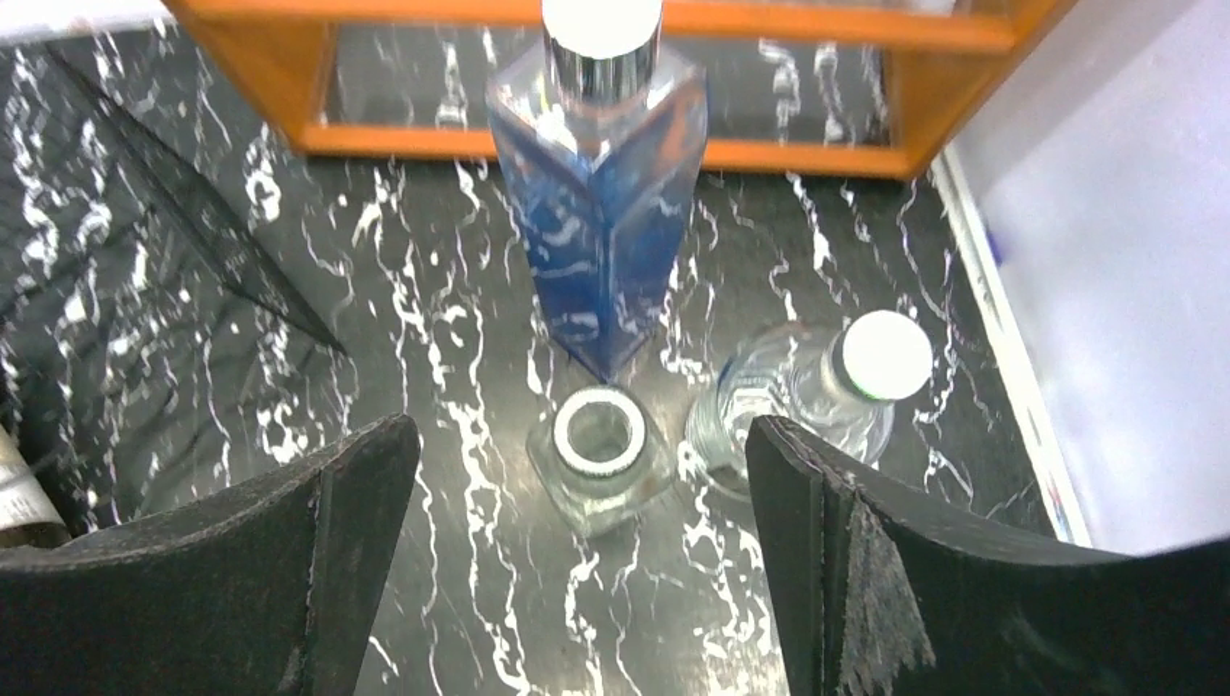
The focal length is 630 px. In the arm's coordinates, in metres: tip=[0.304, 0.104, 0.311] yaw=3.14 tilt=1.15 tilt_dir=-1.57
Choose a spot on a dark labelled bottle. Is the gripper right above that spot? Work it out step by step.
Dark labelled bottle: pixel (32, 522)
Going straight down, the gripper lands at: (607, 497)
Offset right in the picture: about -0.343 m
Offset up in the picture: about -0.016 m
Picture right, in the arm's axes = (cos(yaw), sin(yaw)) = (cos(3.14), sin(3.14)) = (-1.000, 0.002)
Picture up, in the arm's axes = (-sin(yaw), cos(yaw)) = (-0.002, -1.000)
Move = offset right * picture right + offset up * picture up = -0.343 * (-1.000, 0.002) + (-0.016) * (-0.002, -1.000) = (0.343, 0.015) m
Target = tip + move = (0.304, 0.104) + (0.343, 0.015) = (0.647, 0.119) m
Distance to move = sqrt(0.343^2 + 0.015^2) = 0.343 m
Lined up (within 0.02 m)? 0.343 >= 0.02, so no
